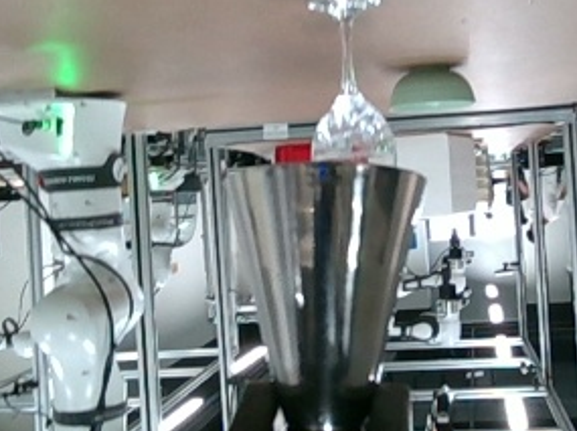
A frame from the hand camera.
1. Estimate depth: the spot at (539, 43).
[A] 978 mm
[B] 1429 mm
A
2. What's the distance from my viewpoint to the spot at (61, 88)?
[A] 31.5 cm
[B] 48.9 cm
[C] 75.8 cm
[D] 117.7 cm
D
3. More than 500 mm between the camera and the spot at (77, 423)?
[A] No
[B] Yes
B
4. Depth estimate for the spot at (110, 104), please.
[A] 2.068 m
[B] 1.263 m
B
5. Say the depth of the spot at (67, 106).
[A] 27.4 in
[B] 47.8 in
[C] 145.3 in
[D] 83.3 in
B
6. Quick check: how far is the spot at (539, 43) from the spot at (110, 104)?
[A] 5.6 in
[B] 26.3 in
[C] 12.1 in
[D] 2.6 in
B
